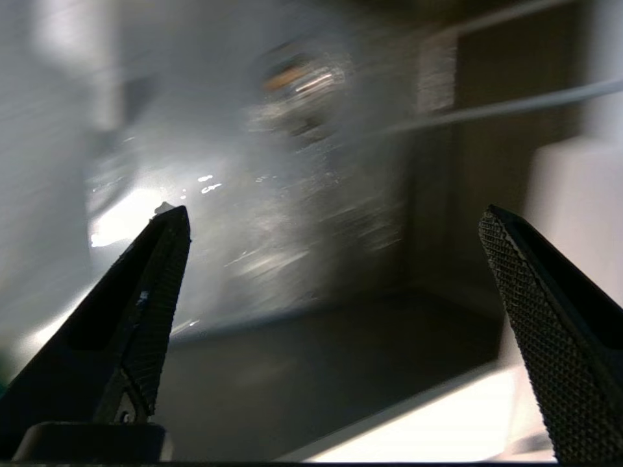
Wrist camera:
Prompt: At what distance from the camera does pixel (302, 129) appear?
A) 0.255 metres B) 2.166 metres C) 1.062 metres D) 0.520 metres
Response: D)

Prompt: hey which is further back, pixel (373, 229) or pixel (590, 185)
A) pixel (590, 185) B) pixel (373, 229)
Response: B)

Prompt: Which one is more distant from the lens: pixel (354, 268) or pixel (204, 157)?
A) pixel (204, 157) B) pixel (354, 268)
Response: B)

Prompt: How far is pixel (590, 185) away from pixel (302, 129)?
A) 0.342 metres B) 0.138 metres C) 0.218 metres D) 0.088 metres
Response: A)

